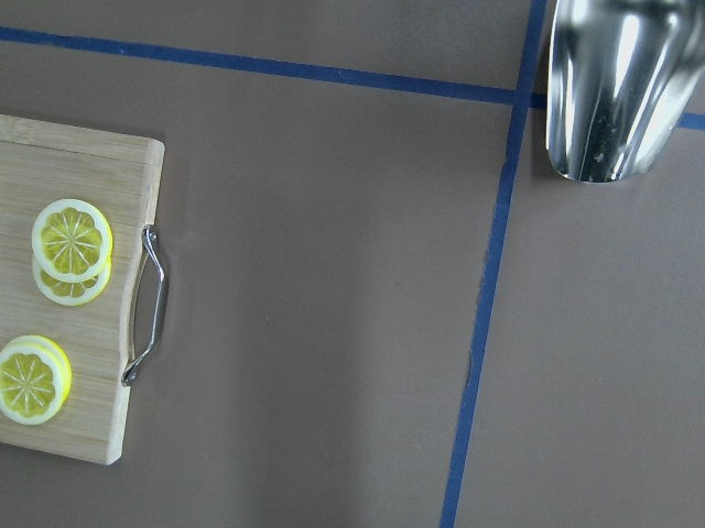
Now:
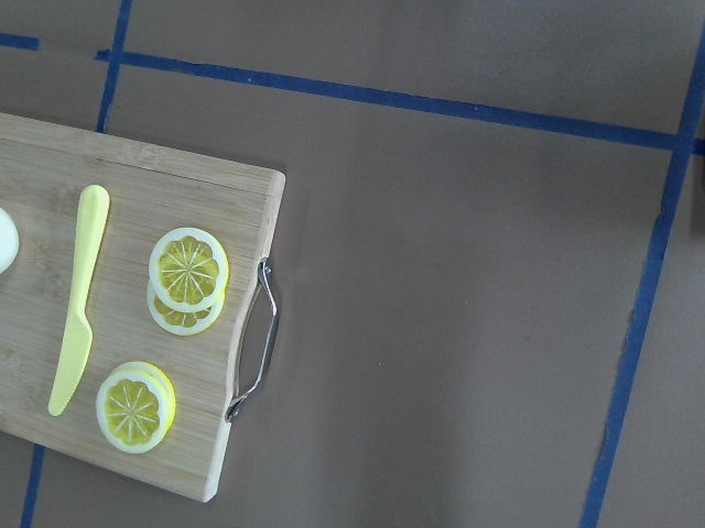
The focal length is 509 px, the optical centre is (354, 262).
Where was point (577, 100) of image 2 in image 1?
[429, 62]
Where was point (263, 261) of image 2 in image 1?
[147, 228]
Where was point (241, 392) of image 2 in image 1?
[137, 356]
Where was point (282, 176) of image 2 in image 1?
[159, 144]
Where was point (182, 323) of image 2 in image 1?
[70, 294]
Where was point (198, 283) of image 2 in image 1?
[83, 253]
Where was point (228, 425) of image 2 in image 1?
[126, 389]
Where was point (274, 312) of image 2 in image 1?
[162, 277]
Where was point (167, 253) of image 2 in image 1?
[50, 226]
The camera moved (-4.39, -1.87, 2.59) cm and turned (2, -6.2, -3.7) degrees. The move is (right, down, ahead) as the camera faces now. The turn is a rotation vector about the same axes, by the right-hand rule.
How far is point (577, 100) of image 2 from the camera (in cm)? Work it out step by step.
Match in image 1: (429, 62)
Lens distortion: small
With the camera's turn undone = (429, 62) rotated by (-2, 6.2, 3.7) degrees = (497, 85)
Shift in x = 497 - 577 = -80 px
Pixels from centre = 497 - 354 = 143 px
Depth = (focal length · move right - pixels from centre · move ahead) / shift = (509 · (-4.39) - 143 · 2.59) / (-80) = (-2234.51 - 370.37) / (-80) = -2604.88 / (-80) = 32.6 cm
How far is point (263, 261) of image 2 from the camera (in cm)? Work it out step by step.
Match in image 1: (147, 228)
Lens distortion: small
With the camera's turn undone = (147, 228) rotated by (-2, 6.2, 3.7) degrees = (211, 236)
Shift in x = 211 - 263 = -52 px
Pixels from centre = 211 - 354 = -143 px
Depth = (focal length · move right - pixels from centre · move ahead) / shift = (509 · (-4.39) - (-143) · 2.59) / (-52) = (-2234.51 - (-370.37)) / (-52) = -1864.14 / (-52) = 35.8 cm
